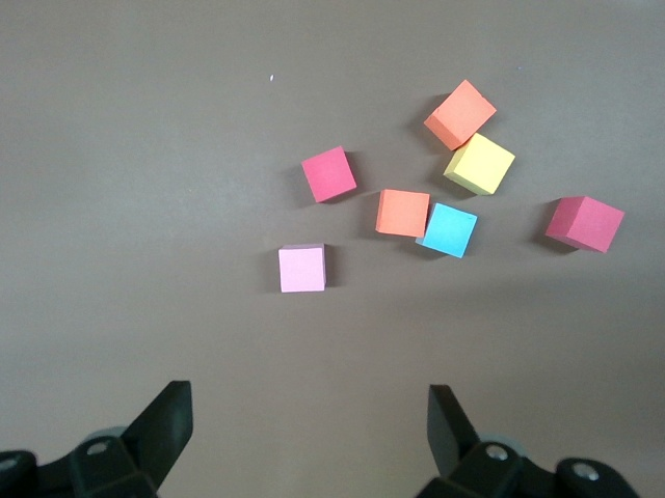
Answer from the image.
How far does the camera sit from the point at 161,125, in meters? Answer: around 0.602 m
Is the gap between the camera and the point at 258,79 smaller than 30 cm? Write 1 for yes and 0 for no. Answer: 0
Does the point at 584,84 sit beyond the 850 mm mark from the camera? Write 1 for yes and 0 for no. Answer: 0
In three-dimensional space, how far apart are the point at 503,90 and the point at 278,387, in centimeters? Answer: around 56.7 cm
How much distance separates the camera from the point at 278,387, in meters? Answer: around 0.640 m
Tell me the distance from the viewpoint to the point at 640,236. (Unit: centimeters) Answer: around 60.3 cm
